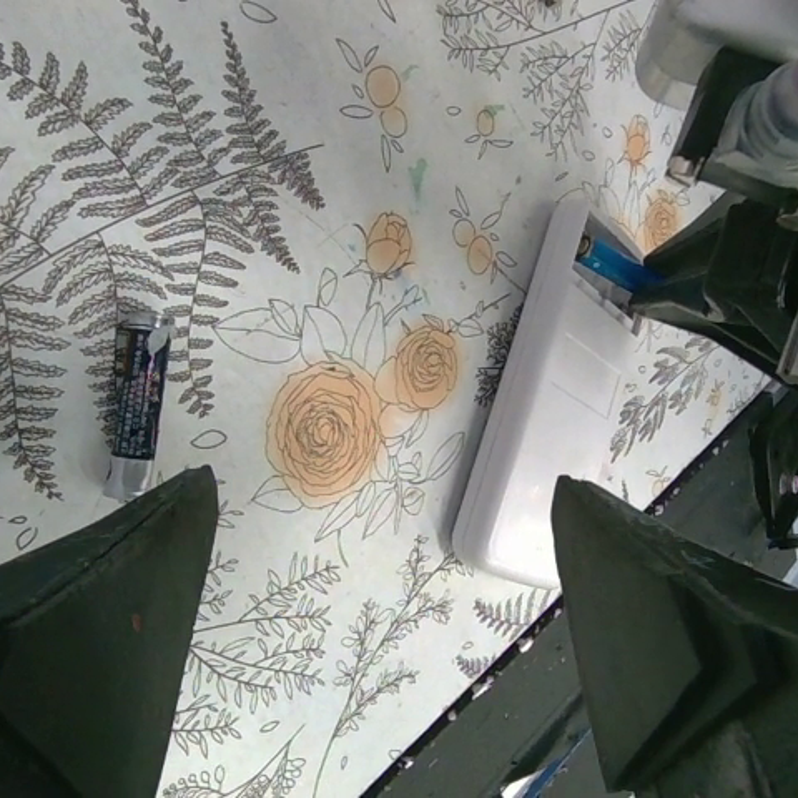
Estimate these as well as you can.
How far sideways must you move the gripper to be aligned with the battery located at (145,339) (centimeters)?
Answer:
I'd say 5.2 centimeters to the left.
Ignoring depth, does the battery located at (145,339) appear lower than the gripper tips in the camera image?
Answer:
No.
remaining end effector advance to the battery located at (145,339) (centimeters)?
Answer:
Approx. 3.0 centimeters.
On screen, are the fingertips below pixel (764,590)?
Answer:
No.
